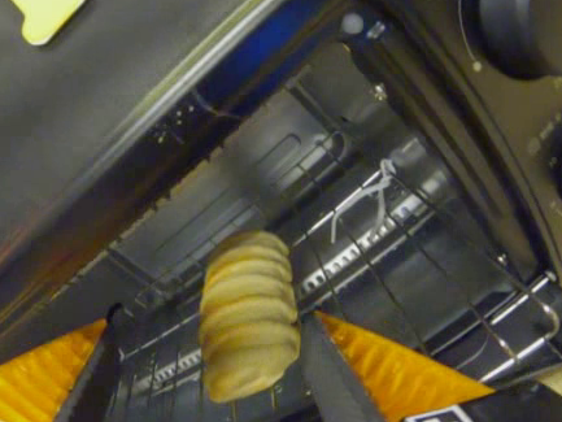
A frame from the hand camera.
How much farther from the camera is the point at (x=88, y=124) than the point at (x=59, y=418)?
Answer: 0.39 m.
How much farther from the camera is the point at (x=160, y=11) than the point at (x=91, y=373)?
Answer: 0.32 m.
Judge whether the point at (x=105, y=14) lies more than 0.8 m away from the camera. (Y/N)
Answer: N.
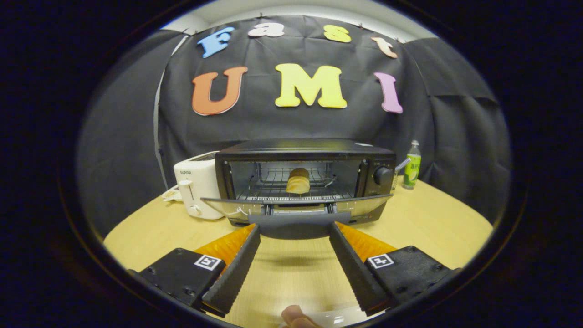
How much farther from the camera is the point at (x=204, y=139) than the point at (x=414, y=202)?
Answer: 0.26 m.
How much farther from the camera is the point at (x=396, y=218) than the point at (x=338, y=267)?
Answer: 0.10 m.
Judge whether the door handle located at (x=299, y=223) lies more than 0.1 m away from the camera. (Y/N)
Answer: Y.
